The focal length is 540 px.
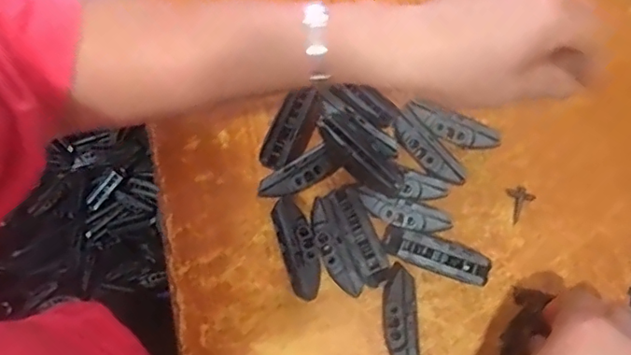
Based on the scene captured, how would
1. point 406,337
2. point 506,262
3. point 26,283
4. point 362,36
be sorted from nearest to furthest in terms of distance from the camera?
1. point 362,36
2. point 406,337
3. point 506,262
4. point 26,283

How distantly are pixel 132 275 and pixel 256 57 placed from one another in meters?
0.578

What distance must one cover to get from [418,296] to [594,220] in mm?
142

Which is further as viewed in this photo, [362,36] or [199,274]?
[199,274]

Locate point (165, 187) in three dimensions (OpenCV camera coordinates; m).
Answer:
(-0.109, 0.007, 0.396)

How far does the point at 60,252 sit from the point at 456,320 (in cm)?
64.8

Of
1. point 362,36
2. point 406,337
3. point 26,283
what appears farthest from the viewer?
point 26,283

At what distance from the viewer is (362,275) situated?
14.49 inches

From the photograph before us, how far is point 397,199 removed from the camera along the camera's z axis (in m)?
0.379

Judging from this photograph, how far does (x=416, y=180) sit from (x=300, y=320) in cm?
12.7

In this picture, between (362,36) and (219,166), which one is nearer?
(362,36)

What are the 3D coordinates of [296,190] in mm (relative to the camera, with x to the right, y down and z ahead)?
(-14, 9, 383)

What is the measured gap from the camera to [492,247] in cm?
39.2

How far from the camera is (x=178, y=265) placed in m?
0.381

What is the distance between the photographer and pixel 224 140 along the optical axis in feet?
1.331

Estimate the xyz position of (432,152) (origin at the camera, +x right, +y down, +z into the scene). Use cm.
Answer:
(8.4, -1.8, 39.0)

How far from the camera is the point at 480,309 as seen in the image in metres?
0.379

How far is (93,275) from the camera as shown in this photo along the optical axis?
791 millimetres

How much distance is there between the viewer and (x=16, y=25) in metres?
0.269

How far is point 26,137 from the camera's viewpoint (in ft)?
0.884

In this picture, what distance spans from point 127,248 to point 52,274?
0.425ft

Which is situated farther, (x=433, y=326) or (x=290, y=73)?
(x=433, y=326)

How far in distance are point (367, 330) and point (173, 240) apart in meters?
0.150
